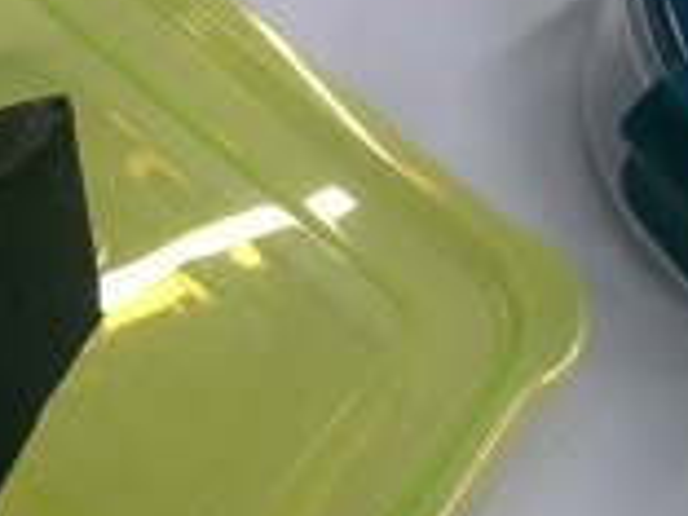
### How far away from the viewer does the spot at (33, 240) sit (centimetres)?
around 9.5 cm

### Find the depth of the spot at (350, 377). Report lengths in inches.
around 8.4 in

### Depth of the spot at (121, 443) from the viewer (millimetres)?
around 196 mm

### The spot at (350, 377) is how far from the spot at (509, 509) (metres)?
around 0.044 m

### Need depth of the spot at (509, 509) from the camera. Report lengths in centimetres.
around 20.9 cm

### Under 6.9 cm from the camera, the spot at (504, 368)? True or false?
false

